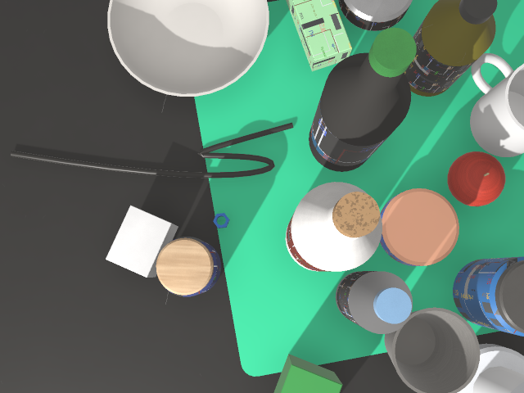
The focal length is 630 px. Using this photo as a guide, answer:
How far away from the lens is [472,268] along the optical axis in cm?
67.1

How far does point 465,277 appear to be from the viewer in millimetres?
672

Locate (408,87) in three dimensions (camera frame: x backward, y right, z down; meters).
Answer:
(-0.541, 0.126, -0.094)

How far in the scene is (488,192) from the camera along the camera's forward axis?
0.672 m

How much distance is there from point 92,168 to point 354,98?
1.146ft

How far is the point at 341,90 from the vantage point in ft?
1.704

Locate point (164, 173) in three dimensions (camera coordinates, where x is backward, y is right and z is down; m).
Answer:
(-0.721, -0.111, -0.027)

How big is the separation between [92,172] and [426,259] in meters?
0.390

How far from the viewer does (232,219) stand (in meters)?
0.721

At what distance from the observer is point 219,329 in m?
0.708

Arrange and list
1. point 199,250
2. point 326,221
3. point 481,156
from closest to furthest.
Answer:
point 326,221 < point 199,250 < point 481,156

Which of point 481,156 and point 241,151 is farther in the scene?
point 241,151

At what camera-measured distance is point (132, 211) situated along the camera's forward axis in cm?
67.0

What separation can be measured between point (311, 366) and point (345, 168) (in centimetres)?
21.9

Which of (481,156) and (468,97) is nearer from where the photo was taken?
(481,156)

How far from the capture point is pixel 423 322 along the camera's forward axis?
2.306 ft

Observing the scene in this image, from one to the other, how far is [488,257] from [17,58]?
59.5 centimetres

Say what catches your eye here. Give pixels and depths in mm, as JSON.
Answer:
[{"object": "jar", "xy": [188, 266], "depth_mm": 621}, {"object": "can", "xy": [418, 228], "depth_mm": 684}]
